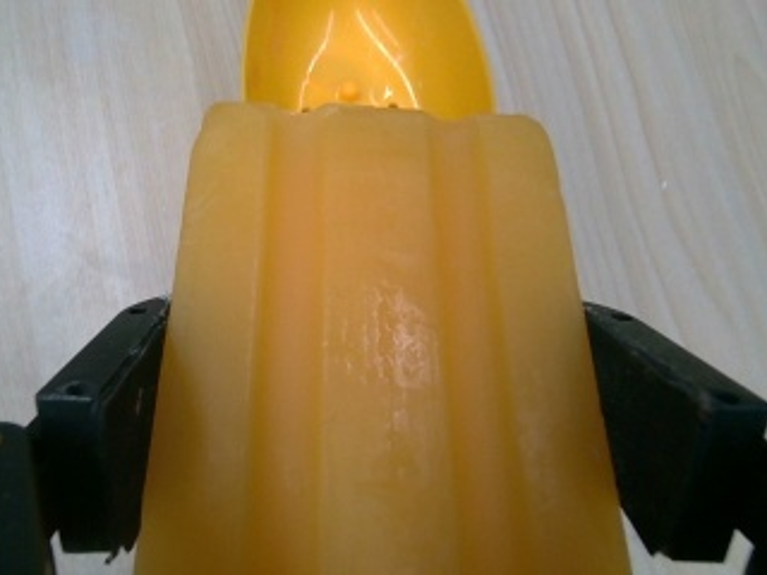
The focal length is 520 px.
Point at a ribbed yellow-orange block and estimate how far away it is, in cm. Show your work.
Location: (379, 432)
Endpoints: (168, 340), (586, 340)
Span in pixels = 586 - 168 = 418 px
Real span ≈ 6.4 cm
Depth = focal length × real span / span in pixels = 520 × 6.4 / 418 = 8.0 cm
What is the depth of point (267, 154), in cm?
8.8
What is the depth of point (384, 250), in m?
0.082
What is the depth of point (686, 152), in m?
0.222
